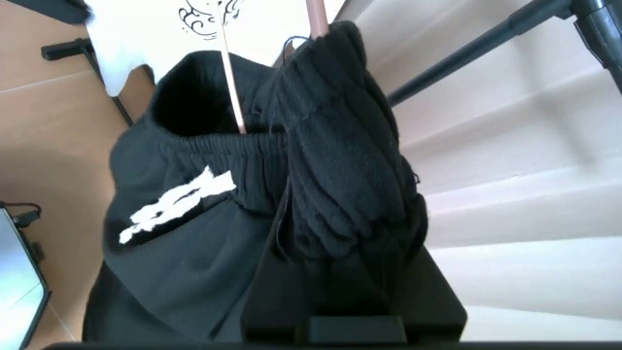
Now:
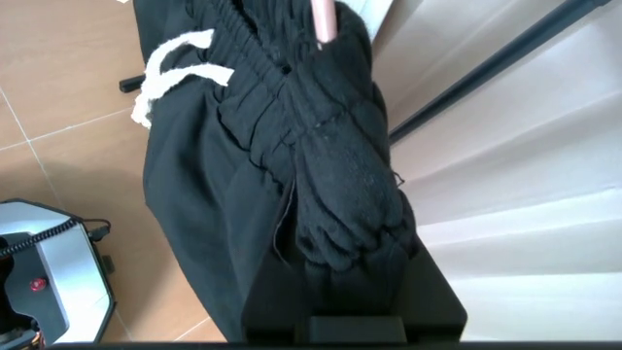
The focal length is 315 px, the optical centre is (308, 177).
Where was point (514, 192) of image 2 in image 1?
[444, 177]
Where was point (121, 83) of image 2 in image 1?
[44, 49]
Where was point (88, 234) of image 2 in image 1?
[14, 220]
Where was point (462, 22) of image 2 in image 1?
[408, 23]
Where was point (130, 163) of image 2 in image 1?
[59, 141]
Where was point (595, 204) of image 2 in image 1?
[504, 189]
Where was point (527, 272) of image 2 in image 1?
[450, 246]
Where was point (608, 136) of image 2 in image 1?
[517, 133]
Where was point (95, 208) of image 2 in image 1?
[17, 190]
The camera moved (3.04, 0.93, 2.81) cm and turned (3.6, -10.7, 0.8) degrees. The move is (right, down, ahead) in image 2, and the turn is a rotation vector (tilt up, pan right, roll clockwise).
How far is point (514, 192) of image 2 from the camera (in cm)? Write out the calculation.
In image 1: (444, 177)
Lens distortion: small
Without the rotation = (444, 177) rotated by (-3.6, 10.7, -0.8) degrees = (521, 195)
Disparity in x = 521 − 514 = 7 px, too small to triangulate
Depth ≈ 62.7 cm
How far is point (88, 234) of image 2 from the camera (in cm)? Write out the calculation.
In image 1: (14, 220)
Lens distortion: too large to triangulate
Depth ≈ 81.7 cm
